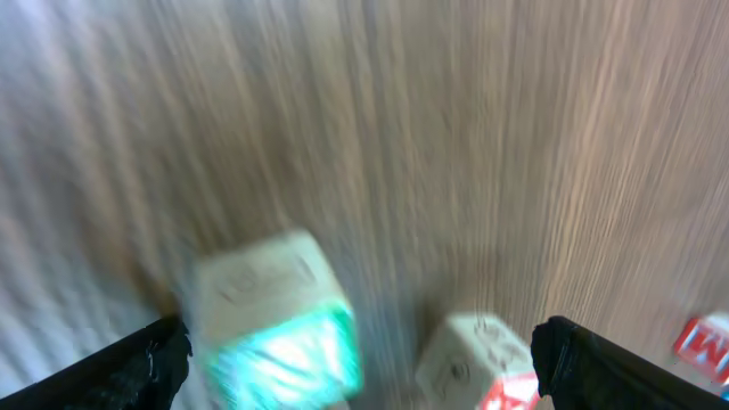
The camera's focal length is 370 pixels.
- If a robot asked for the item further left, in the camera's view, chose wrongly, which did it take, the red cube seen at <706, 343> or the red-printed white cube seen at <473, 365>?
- the red cube
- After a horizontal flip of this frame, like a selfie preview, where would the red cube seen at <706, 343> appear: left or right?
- left
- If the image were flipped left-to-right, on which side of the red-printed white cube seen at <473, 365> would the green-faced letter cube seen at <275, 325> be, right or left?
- right
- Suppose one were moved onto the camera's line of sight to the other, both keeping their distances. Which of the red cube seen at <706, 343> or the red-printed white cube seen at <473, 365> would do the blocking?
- the red-printed white cube
